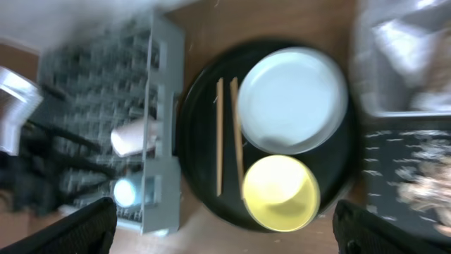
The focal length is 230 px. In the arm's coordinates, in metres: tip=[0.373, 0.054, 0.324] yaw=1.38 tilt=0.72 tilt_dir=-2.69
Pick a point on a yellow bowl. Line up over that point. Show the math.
Yellow bowl: at (280, 189)
Where the gripper would land: (315, 169)
Offset right in the picture ~ -0.060 m
Offset up in the picture ~ -0.036 m
Picture right, in the arm's axes = (cos(yaw), sin(yaw)) = (cos(1.38), sin(1.38)) = (0.190, 0.982)
Picture up, in the arm's axes = (-sin(yaw), cos(yaw)) = (-0.982, 0.190)
Move = offset right * picture right + offset up * picture up = -0.060 * (0.190, 0.982) + (-0.036) * (-0.982, 0.190) = (0.024, -0.066) m
Goal = tip + move = (0.373, 0.054) + (0.024, -0.066) = (0.397, -0.012) m
Length of the move = sqrt(0.024**2 + (-0.066)**2) = 0.070 m
Lined up before the move (within 0.02 m)? 0.070 >= 0.02, so no
